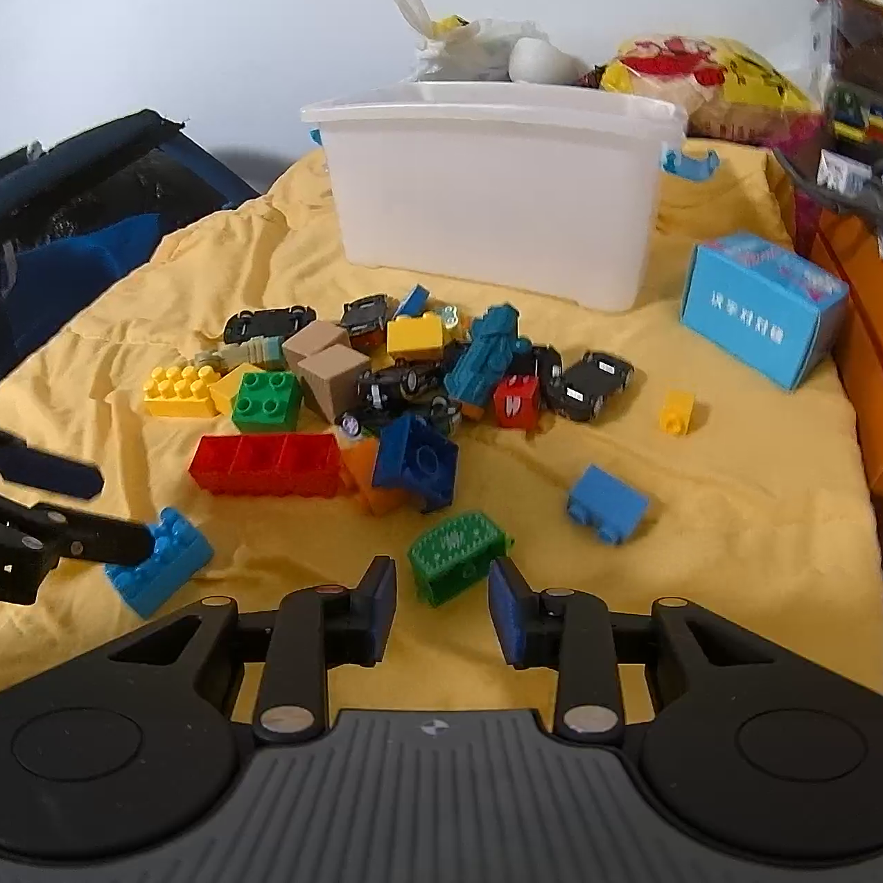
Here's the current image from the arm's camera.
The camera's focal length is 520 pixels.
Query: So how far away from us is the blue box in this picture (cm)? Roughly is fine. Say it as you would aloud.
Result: twenty-seven centimetres
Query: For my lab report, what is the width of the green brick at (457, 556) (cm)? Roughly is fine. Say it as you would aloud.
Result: four centimetres
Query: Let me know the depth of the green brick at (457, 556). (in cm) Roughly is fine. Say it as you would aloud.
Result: nineteen centimetres
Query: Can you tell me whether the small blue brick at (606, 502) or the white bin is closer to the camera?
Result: the small blue brick
